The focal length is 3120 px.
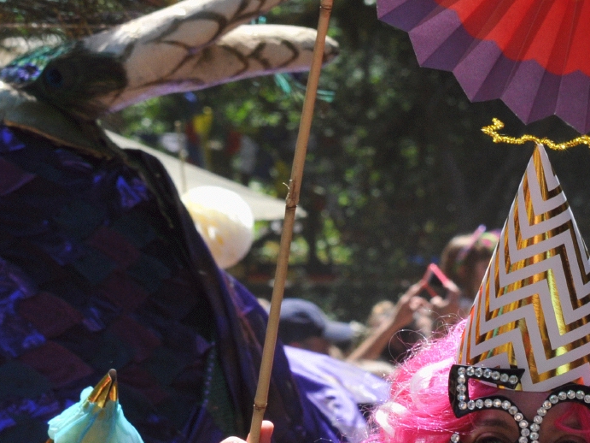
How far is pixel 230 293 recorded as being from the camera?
6661mm

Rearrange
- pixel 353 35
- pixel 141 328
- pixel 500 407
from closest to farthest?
pixel 500 407 → pixel 141 328 → pixel 353 35

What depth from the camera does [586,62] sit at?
13.3 ft

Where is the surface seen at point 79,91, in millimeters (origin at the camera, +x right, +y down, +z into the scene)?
(-456, -276, 6634)

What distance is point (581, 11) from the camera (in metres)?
4.03

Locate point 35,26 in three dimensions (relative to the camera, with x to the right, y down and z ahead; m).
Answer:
(-0.58, -0.44, 7.00)

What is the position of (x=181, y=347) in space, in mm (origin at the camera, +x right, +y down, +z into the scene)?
(-237, 263, 6499)

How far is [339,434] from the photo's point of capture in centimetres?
703

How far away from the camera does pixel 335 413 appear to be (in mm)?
7184

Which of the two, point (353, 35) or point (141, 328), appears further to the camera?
point (353, 35)

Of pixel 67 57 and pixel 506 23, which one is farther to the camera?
pixel 67 57

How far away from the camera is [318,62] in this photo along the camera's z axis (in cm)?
358

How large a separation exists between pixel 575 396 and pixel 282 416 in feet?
8.86

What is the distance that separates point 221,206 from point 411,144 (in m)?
14.9

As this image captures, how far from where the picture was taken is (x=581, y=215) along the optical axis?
981 inches

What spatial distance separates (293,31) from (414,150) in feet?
58.1

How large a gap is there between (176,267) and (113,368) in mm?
548

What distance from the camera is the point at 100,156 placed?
21.9ft

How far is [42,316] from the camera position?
6239mm

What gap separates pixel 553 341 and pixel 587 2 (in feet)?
1.44

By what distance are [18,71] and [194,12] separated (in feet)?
1.52

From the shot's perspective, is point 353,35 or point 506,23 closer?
point 506,23

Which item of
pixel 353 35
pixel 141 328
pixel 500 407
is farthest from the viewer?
pixel 353 35
